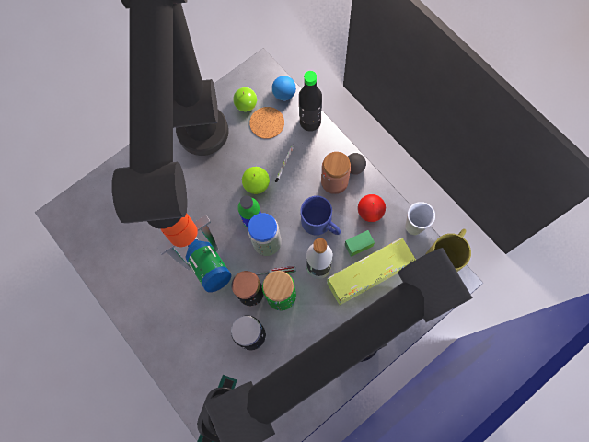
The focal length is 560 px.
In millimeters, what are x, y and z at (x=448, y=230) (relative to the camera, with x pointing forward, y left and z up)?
(2070, -573, -36)

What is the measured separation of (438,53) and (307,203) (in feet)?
1.914

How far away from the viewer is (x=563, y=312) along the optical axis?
104.6cm

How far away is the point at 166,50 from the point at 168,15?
6.8cm

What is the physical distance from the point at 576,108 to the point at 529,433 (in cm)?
124.5

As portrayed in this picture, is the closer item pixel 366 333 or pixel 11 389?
pixel 366 333

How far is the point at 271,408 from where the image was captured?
2.444 feet

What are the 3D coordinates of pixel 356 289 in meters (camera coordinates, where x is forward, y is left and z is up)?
(1.330, -0.148, -0.164)

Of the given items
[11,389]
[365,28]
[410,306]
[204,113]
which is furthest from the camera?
[11,389]

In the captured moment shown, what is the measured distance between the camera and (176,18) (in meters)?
1.120

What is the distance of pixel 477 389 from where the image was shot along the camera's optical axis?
1.025 m

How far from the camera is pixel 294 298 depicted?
4.371ft

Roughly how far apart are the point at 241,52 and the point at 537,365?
1.821m

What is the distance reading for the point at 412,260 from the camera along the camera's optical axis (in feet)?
4.417

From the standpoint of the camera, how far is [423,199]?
6.915ft

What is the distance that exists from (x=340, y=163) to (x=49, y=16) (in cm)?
172.6

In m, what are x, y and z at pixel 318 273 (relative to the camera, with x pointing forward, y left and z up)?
(1.343, -0.059, -0.128)

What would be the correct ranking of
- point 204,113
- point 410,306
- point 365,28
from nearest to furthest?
point 410,306 < point 204,113 < point 365,28

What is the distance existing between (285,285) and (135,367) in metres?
0.962

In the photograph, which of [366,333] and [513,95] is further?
[513,95]

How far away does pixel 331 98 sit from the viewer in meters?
2.241

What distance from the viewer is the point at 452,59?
1525 mm

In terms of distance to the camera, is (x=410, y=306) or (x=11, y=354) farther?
(x=11, y=354)
